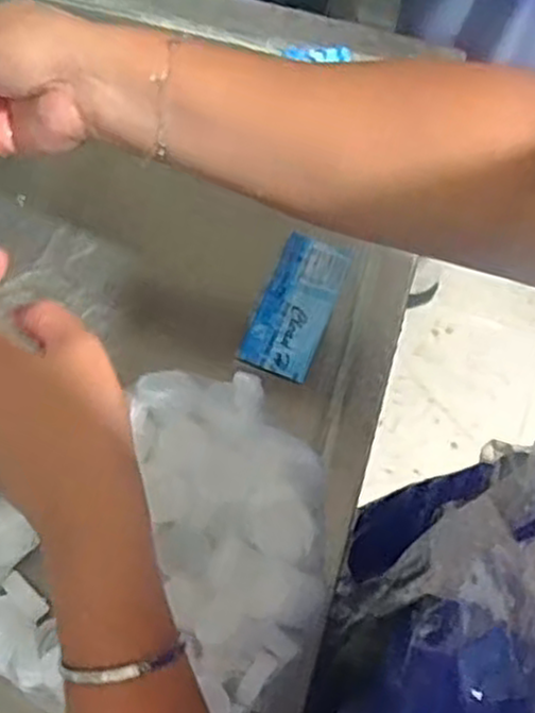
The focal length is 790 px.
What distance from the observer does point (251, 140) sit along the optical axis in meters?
0.39

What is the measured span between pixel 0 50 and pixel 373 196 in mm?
201

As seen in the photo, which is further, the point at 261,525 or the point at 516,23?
the point at 516,23

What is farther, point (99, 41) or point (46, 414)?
point (99, 41)

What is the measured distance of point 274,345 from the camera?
0.52 metres

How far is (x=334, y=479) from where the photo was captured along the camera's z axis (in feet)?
1.62

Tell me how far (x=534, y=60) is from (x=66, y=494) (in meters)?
0.82

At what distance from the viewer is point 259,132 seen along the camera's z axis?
0.39m

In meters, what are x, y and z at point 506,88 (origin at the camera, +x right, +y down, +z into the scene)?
(0.101, -0.112, 0.374)

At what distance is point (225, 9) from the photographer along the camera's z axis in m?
0.61

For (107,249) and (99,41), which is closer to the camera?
(99,41)

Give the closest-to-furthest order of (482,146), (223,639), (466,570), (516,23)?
(466,570)
(482,146)
(223,639)
(516,23)

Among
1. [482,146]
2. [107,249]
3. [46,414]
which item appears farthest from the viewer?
[107,249]

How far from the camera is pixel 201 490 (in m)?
0.44

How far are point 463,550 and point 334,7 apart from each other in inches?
59.52

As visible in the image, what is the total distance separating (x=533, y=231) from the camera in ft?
1.24

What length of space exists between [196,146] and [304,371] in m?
0.17

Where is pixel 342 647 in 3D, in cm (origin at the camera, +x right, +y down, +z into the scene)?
(4.9, 19.4, 50.6)

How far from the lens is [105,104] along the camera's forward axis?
404 millimetres

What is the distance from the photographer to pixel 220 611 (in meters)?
0.41

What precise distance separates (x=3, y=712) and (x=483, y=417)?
3.793 ft

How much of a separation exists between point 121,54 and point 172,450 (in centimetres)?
20.6

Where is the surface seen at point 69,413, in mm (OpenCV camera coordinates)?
(-78, 23, 302)
